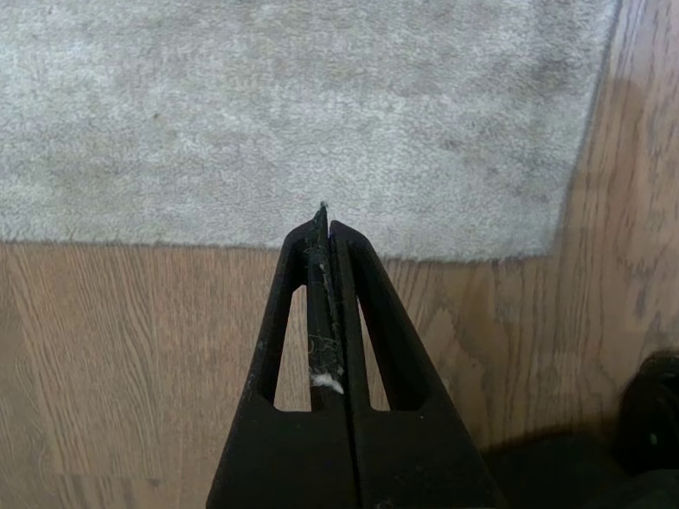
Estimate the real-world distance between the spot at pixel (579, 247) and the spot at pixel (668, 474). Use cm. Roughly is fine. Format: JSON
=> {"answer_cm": 19}
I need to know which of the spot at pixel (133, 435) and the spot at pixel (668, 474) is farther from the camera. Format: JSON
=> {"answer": "spot at pixel (133, 435)"}
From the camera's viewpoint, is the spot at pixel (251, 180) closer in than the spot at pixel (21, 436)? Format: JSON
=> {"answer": true}
